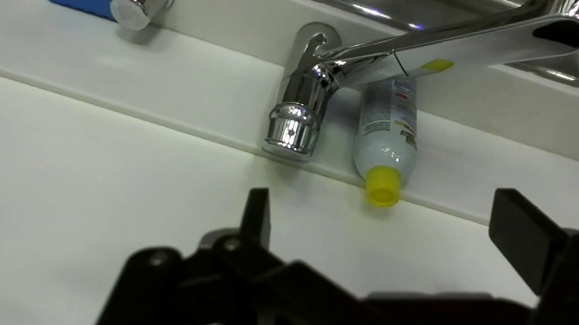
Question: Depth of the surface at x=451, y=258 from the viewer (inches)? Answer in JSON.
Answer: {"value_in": 16.3}

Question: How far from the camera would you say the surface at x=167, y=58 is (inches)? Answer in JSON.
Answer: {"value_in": 19.9}

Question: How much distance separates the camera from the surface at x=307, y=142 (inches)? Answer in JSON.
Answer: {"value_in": 15.3}

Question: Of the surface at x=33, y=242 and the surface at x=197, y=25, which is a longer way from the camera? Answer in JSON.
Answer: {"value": "surface at x=197, y=25"}

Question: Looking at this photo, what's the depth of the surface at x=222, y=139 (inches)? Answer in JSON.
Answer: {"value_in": 17.4}

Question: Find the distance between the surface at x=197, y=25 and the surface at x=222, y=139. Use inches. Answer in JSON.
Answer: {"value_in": 7.1}

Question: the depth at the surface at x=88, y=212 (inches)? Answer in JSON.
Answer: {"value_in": 14.2}

